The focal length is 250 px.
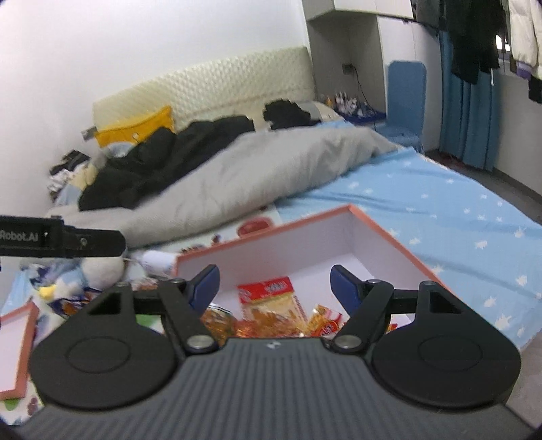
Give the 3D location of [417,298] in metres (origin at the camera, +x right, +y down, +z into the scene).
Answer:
(0.051, 0.033, 0.077)

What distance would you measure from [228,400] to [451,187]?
2.697ft

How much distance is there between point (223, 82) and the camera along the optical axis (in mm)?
1705

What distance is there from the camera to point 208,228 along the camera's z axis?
65.9 cm

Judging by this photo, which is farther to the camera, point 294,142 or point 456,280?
point 294,142

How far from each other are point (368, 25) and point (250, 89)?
1.06m

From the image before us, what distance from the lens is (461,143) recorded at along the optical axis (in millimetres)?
1771

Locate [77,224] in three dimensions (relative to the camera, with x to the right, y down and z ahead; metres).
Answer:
(-0.688, 0.056, 0.669)

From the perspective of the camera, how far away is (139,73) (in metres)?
1.55

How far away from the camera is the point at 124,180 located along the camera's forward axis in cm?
74.4

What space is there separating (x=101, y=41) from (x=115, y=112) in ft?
2.21

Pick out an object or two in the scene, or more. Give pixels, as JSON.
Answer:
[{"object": "box lid", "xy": [17, 342]}]

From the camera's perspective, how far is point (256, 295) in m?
0.44

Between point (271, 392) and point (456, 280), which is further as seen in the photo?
point (456, 280)

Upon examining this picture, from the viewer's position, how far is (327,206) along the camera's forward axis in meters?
0.66

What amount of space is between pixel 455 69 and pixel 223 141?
126.1 cm

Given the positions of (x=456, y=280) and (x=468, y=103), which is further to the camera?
(x=468, y=103)

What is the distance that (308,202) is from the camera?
0.69 metres
